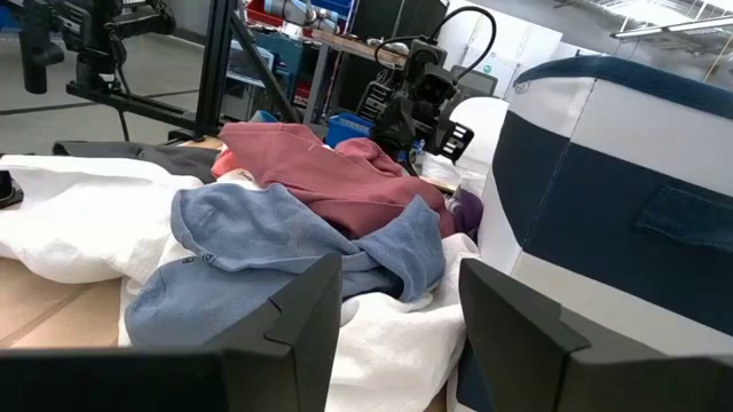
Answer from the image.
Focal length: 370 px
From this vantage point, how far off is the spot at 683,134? 16.4 cm
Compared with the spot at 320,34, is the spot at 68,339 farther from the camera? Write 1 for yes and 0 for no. 0
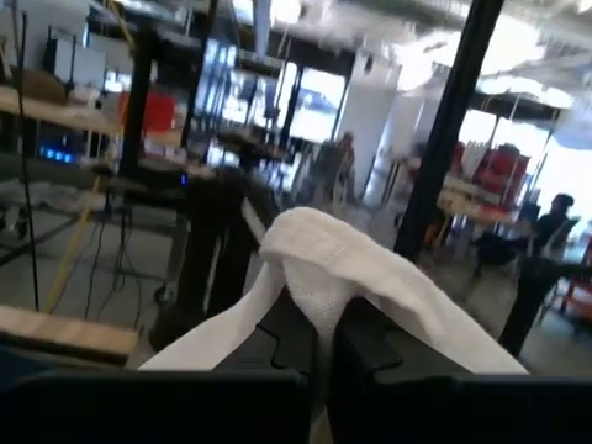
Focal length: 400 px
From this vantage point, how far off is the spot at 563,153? 397.1 cm
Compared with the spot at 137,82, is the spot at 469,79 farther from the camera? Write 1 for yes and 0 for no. 0
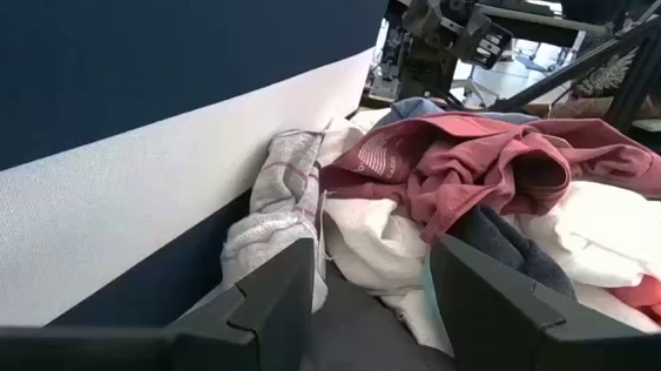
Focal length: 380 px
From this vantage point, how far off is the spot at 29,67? 9.8 cm
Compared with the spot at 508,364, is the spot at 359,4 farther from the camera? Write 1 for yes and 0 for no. 1
